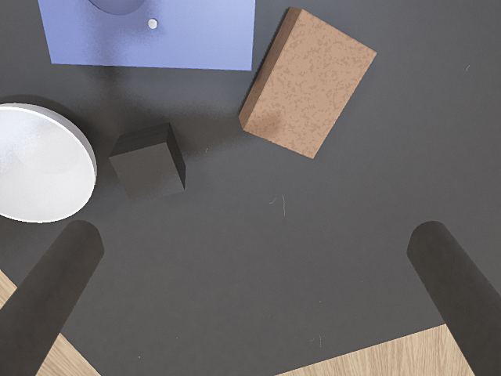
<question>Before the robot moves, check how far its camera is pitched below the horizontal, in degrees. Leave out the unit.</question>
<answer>58</answer>
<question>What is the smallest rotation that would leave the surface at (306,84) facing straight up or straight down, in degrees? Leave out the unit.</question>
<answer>0</answer>
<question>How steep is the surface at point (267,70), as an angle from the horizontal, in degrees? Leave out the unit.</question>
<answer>90</answer>
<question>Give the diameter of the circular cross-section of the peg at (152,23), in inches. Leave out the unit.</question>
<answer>0.2</answer>
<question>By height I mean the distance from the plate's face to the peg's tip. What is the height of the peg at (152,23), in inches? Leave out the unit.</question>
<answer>0.3</answer>
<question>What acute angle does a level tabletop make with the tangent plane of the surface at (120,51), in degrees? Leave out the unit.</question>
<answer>0</answer>
